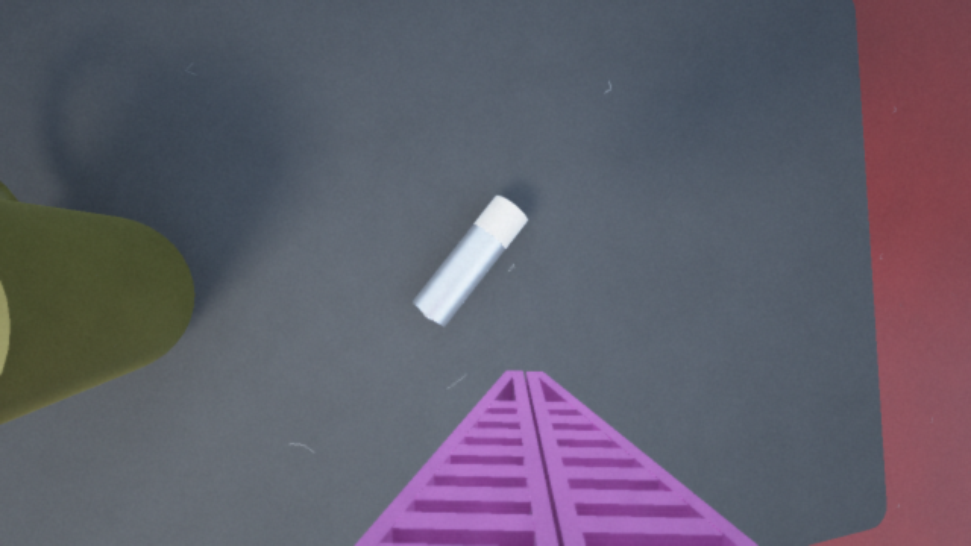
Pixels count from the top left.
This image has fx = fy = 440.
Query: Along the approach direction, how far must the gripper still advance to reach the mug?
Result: It's 1.6 in.
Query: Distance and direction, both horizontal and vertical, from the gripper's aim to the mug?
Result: Shift it 5.4 in left and 0.4 in up.
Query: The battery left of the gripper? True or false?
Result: True.
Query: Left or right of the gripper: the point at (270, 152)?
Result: My answer: left.
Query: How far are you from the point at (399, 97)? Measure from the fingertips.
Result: About 7.1 in.
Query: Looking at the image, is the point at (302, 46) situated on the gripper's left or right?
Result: left
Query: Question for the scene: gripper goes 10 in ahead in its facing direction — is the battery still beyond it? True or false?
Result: False.
